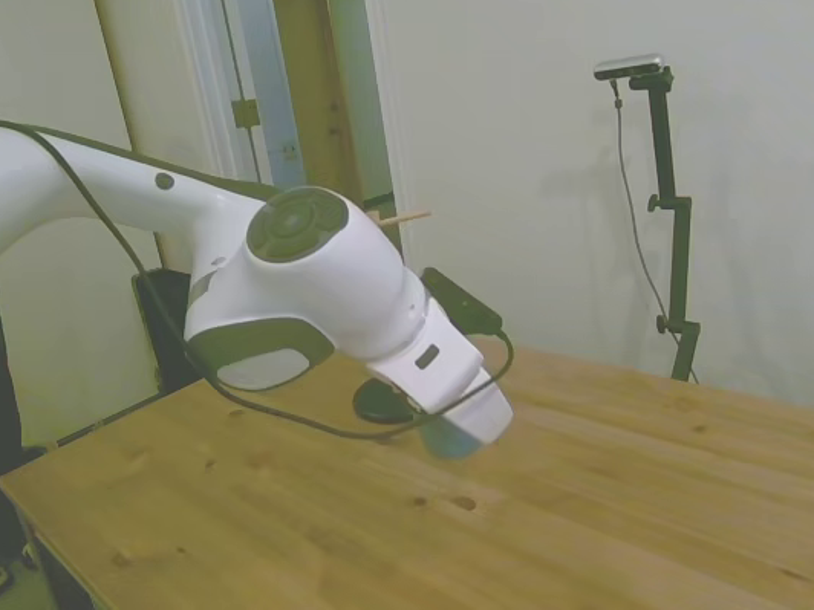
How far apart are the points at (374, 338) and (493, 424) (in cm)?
13.1
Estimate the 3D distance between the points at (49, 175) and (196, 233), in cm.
12.9
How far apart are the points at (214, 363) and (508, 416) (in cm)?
24.5
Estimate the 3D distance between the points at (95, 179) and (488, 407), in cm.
34.6
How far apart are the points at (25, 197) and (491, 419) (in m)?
0.373
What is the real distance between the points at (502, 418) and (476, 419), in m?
0.031
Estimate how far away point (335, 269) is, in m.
0.402
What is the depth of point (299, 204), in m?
0.420
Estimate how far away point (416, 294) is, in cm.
48.1
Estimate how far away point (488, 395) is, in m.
0.490
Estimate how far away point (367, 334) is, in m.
0.455
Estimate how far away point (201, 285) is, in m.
0.462
